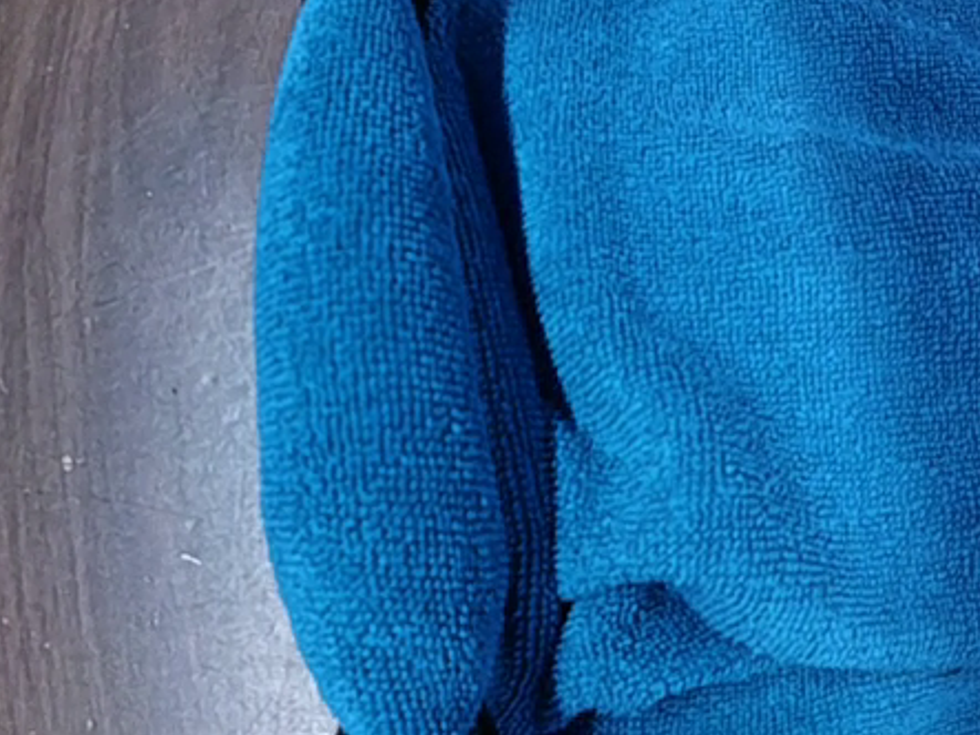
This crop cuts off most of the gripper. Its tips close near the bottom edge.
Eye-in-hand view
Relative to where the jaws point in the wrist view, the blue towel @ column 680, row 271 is 55 mm up.
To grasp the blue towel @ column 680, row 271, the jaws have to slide right.
